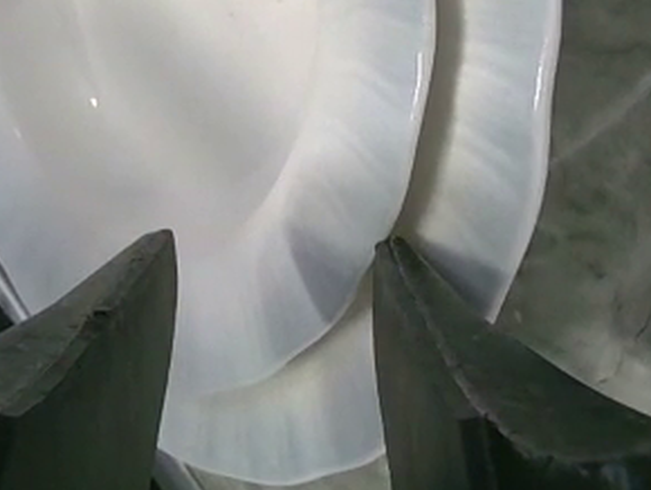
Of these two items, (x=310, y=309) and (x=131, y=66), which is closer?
(x=310, y=309)

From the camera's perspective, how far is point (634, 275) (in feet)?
0.539

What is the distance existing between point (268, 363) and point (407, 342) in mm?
71

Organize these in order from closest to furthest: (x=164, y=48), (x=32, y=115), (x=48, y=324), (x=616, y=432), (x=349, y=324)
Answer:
(x=616, y=432), (x=48, y=324), (x=349, y=324), (x=164, y=48), (x=32, y=115)

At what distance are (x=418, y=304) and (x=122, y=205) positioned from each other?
0.127 meters

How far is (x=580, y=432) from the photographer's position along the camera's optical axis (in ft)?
0.237

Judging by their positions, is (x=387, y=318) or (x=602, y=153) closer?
(x=387, y=318)

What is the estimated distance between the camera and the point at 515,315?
18.5 centimetres

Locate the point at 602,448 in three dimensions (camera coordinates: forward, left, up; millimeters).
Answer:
(68, -20, -15)

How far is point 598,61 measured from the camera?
157 millimetres

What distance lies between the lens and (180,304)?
0.645 ft

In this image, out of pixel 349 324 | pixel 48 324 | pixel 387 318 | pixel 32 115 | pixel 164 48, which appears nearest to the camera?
pixel 48 324

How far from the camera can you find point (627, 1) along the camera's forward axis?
0.150 m

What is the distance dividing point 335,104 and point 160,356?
0.050 meters

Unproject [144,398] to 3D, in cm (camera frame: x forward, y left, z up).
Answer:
(12.6, 2.5, -2.1)

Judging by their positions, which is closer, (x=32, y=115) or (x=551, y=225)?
(x=551, y=225)

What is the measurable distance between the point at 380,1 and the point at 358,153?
2.6 centimetres

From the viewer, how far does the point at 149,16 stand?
210 mm

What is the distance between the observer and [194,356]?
0.191 m

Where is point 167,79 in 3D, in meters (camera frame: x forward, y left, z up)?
(0.210, 0.038, 0.040)

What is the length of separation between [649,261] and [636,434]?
0.318 feet

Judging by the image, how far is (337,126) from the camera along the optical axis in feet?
0.484

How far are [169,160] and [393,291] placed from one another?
10.8 centimetres
